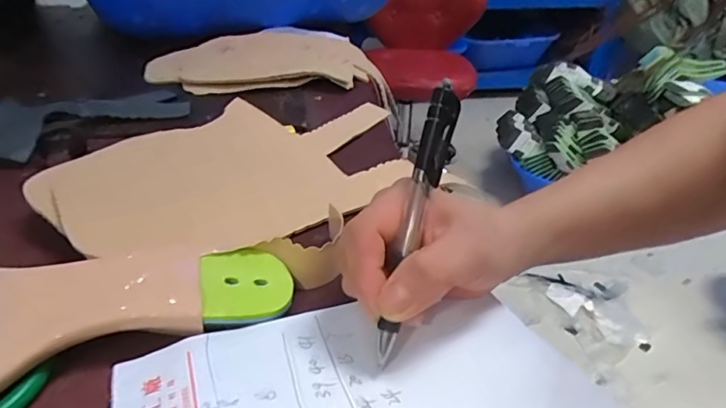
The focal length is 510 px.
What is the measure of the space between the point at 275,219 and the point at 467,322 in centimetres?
35.1

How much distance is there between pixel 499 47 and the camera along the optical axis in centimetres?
219.7

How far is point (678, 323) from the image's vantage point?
1179 millimetres

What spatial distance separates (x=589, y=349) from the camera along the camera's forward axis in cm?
115.3

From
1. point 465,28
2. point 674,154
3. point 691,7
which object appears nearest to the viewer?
point 674,154

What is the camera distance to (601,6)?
228.8cm

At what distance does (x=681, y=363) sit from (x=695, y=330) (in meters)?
0.098

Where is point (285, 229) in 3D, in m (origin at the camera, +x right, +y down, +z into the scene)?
(-0.093, 0.030, 0.603)

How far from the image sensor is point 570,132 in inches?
56.43

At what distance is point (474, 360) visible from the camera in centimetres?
25.6

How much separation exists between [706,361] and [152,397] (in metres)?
1.281

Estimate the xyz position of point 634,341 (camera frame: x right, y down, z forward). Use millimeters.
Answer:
(625, 317, 1162)

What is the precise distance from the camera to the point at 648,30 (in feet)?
7.145

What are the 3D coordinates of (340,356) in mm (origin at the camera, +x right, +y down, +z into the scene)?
(-11, 78, 257)

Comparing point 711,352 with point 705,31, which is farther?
point 705,31

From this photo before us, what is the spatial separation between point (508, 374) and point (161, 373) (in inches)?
6.60

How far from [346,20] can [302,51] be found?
26.5 cm

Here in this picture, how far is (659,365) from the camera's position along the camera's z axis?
113.8 centimetres

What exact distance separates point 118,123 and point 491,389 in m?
0.410

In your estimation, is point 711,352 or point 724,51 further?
point 724,51

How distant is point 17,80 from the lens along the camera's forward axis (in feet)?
2.205

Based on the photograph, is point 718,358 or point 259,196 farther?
point 718,358

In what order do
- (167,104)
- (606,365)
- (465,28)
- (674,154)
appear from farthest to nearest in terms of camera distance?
(465,28)
(606,365)
(167,104)
(674,154)
